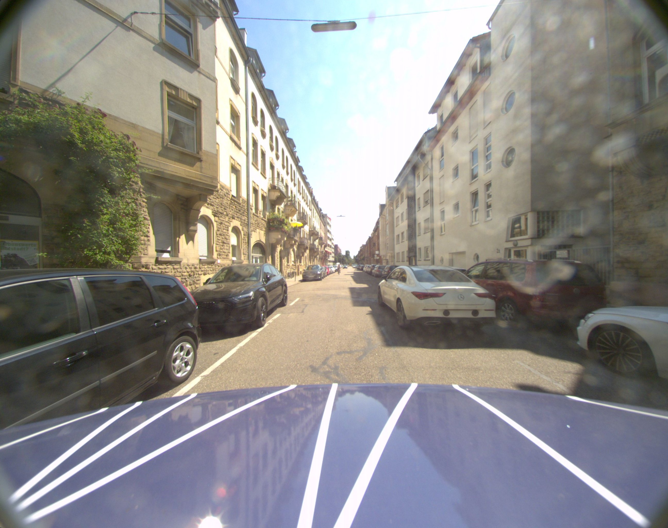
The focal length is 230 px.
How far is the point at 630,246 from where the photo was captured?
273 inches

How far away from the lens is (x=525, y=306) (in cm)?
516

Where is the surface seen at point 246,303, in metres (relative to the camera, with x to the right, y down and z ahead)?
(-2.02, 0.83, 5.33)

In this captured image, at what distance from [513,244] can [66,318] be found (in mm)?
14877

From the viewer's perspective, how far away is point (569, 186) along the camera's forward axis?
1038cm

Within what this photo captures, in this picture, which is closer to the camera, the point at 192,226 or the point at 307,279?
the point at 192,226

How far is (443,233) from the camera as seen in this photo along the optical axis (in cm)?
2030

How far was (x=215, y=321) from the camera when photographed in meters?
4.97

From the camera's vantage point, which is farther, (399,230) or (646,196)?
(399,230)

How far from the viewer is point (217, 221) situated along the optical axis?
12.1 metres

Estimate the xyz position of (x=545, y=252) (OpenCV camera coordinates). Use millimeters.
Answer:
(9449, -660, 10550)

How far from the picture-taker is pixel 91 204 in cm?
624

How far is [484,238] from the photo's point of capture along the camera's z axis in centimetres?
1409

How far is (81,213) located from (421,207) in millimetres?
25733

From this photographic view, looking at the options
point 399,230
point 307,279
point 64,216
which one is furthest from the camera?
point 399,230

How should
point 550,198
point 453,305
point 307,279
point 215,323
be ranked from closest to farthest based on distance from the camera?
point 453,305, point 215,323, point 550,198, point 307,279

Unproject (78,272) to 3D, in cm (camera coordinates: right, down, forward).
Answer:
(-666, 15, 609)

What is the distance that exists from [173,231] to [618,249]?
1522 centimetres

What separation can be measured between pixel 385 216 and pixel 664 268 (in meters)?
44.8

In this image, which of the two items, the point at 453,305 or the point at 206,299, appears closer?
the point at 453,305

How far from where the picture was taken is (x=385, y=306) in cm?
724

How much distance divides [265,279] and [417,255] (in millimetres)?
23673

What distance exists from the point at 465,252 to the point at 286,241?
1758cm
